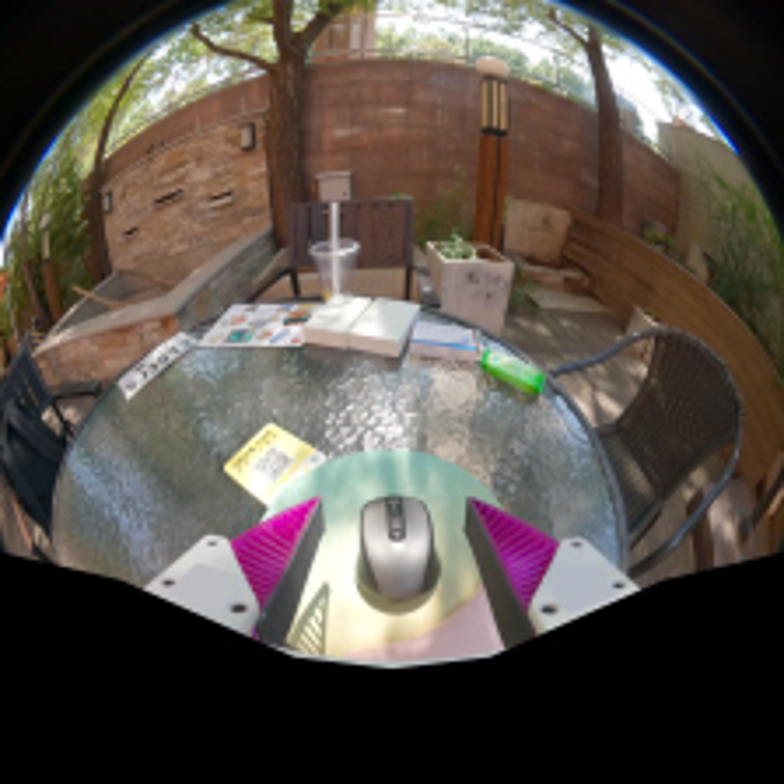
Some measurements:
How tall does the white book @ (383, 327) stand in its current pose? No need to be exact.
Roughly 0.03 m.
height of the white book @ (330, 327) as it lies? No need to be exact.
Roughly 0.03 m.
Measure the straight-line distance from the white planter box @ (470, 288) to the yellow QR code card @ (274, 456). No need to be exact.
Roughly 1.56 m.
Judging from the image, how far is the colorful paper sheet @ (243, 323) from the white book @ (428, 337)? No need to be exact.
Roughly 0.34 m.
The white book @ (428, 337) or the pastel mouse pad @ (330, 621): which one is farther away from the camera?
The white book.
